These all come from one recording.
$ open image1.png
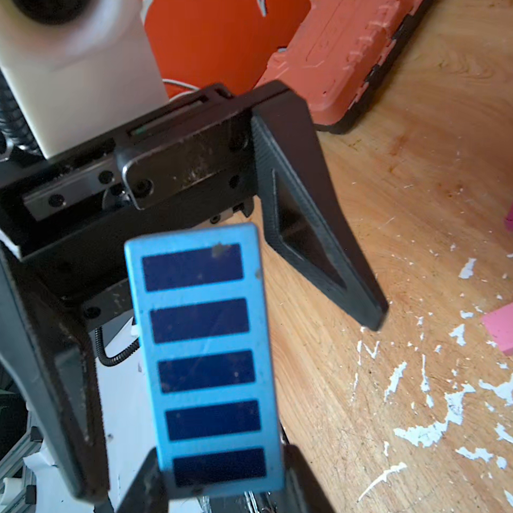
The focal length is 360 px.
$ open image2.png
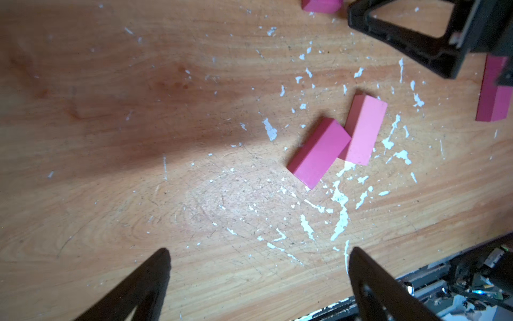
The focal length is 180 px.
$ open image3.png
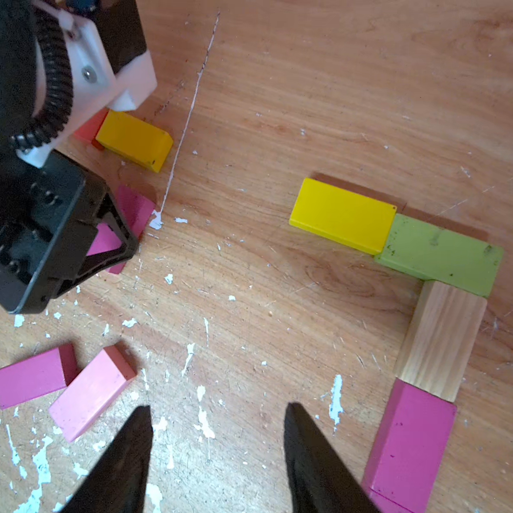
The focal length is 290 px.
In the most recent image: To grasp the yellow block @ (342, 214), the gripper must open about 33mm.
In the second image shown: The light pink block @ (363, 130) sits 171mm from the camera.
